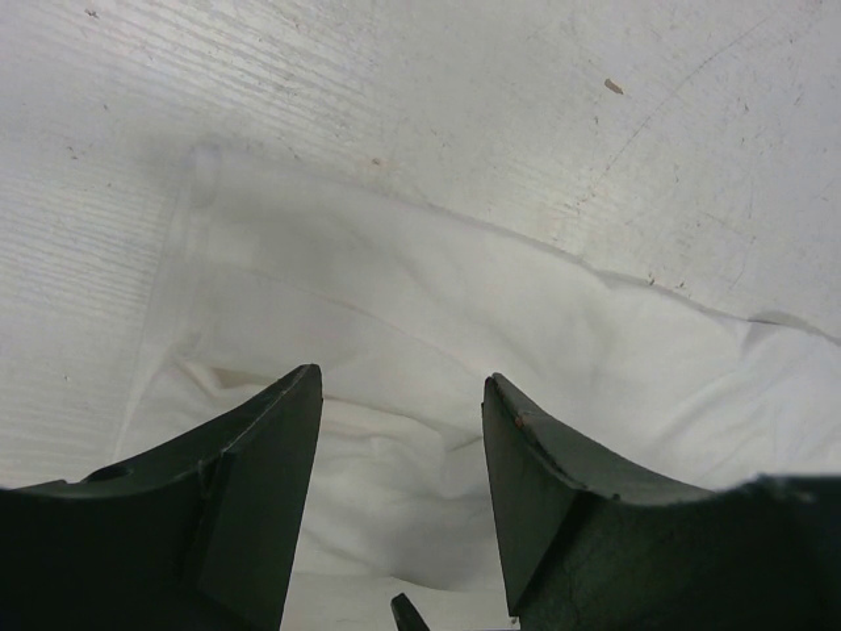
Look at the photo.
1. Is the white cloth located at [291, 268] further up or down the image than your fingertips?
up
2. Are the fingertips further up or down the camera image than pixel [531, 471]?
up
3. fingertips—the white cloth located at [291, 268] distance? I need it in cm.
10.1
